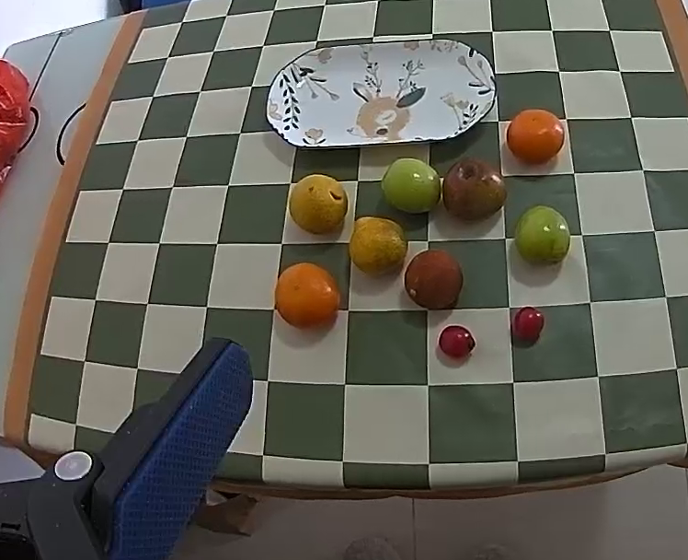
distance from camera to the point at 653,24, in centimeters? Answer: Around 61.3cm
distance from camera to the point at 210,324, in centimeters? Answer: Around 59.7cm
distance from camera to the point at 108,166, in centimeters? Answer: Around 71.8cm
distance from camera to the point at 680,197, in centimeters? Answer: Around 52.4cm
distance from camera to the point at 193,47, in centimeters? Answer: Around 77.0cm
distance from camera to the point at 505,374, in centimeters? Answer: Around 50.8cm
